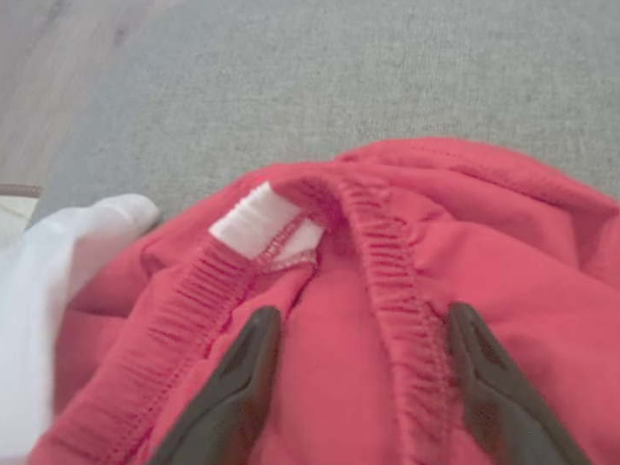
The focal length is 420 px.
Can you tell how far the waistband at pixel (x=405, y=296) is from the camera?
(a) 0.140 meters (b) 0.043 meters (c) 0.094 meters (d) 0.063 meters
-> c
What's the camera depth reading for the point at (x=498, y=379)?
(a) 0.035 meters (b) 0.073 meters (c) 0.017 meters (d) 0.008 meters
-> b
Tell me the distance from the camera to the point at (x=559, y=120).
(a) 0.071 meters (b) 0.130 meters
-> b
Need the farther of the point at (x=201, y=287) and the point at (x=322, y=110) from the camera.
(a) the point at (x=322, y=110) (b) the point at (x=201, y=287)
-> a
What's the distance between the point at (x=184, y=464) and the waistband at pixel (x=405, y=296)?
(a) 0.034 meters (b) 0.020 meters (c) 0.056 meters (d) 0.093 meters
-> c
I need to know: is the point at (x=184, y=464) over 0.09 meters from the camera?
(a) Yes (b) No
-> b
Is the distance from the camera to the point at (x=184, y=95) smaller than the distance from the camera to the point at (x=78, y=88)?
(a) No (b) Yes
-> b
